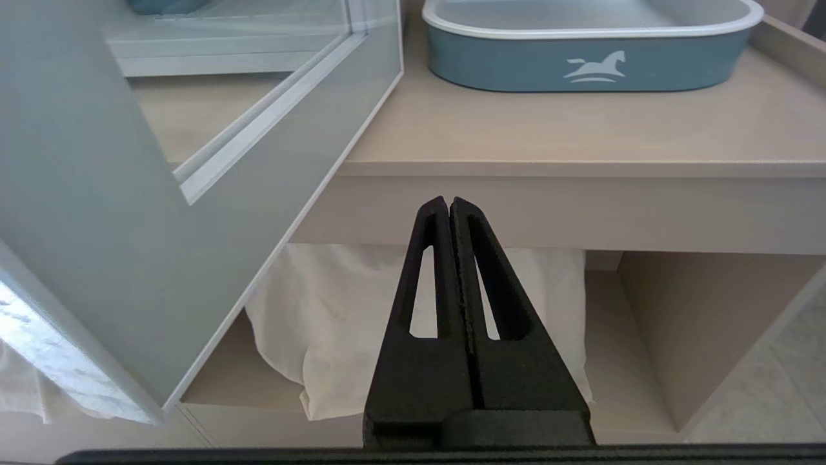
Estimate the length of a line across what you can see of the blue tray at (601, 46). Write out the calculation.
True size: about 31.0 cm
Opposite edges: (428, 46), (745, 46)
Size in the image = 745 - 428 = 317 px
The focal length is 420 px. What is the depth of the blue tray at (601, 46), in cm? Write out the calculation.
Depth = focal length * true size / size in the image = 420 * 31.0 / 317 = 41.1 cm
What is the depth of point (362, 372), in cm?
68.1
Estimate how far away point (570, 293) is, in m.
0.61
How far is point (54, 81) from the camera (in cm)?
11.9
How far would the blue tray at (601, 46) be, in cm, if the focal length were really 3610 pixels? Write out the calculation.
Depth = focal length * true size / size in the image = 3610 * 31.0 / 317 = 353.0 cm
